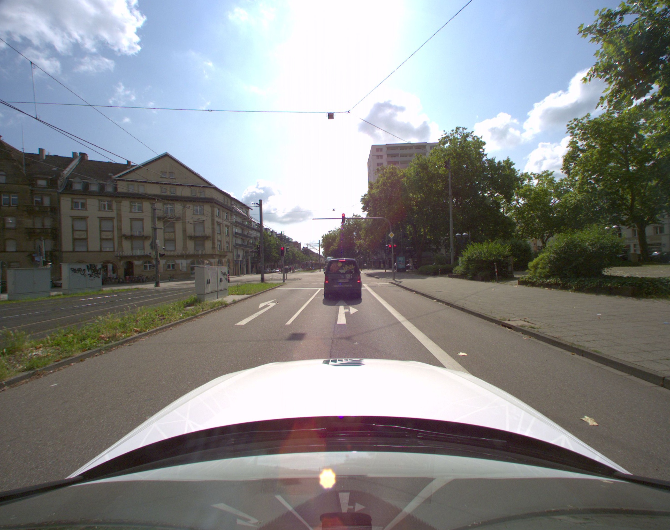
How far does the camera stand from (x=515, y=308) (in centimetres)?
731

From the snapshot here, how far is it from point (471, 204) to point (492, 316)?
33.8 meters

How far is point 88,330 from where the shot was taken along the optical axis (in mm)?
5159

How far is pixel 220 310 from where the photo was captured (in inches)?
340

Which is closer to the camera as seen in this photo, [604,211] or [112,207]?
[604,211]

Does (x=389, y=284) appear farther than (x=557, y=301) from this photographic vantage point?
Yes

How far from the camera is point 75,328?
19.7 ft

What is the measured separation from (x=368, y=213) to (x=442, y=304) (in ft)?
122

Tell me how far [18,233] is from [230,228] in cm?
3194

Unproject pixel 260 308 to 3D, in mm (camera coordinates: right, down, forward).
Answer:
(-2914, 1627, 9186)

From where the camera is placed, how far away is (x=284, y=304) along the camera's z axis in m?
9.88

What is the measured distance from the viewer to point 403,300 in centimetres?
1045

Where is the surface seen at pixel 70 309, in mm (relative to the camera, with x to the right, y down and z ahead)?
(-10524, 1771, 9819)

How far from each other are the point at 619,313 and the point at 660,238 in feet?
228

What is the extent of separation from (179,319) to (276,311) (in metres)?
2.73

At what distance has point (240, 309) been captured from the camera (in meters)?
8.95

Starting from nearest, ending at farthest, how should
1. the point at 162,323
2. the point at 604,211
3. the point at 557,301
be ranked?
the point at 162,323, the point at 557,301, the point at 604,211

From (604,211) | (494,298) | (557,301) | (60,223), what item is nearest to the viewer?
(557,301)

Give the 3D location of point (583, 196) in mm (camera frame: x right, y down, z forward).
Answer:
(34779, -9464, 35745)

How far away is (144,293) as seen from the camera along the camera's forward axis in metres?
16.6

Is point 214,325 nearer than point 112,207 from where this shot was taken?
Yes

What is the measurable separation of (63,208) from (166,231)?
14.8 meters

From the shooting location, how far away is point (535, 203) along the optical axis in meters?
47.8
